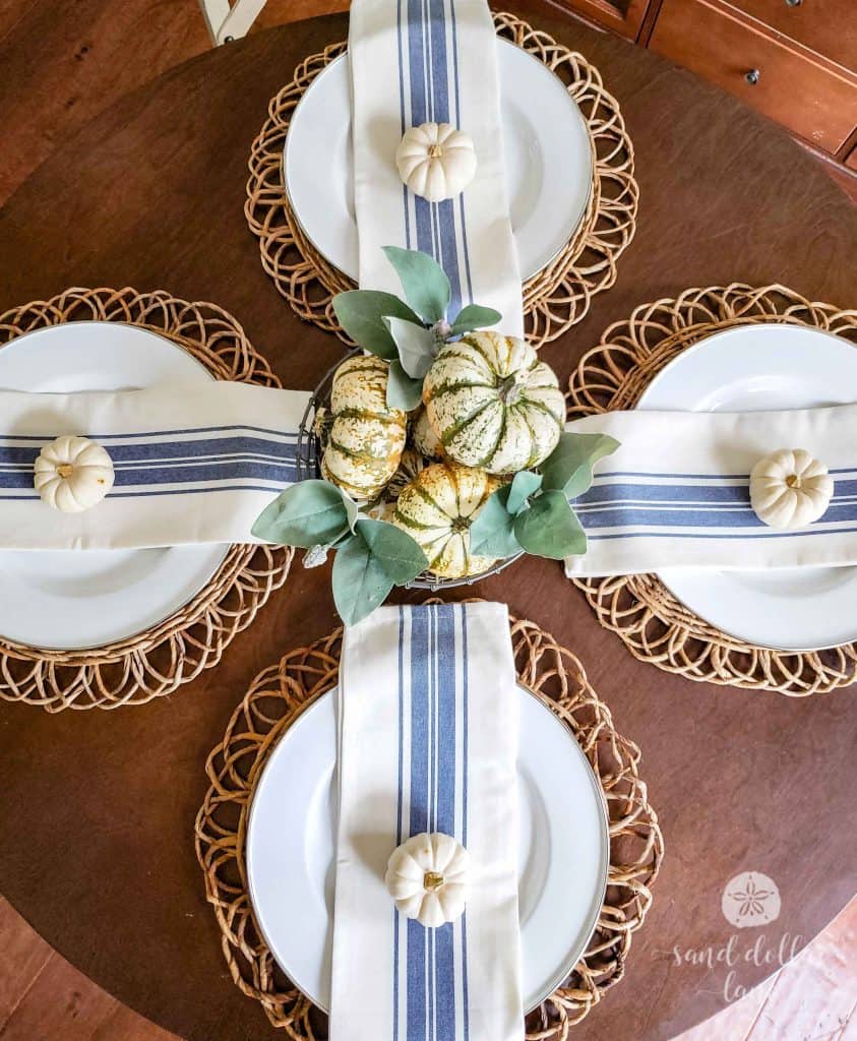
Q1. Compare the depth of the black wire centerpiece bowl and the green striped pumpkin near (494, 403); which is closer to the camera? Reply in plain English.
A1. That would be the green striped pumpkin.

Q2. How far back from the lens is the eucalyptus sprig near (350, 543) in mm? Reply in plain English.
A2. 895 mm from the camera.

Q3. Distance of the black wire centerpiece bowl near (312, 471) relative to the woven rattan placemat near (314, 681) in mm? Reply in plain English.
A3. Roughly 187 mm in a straight line.

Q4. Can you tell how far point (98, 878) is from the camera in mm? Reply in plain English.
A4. About 1067 mm.

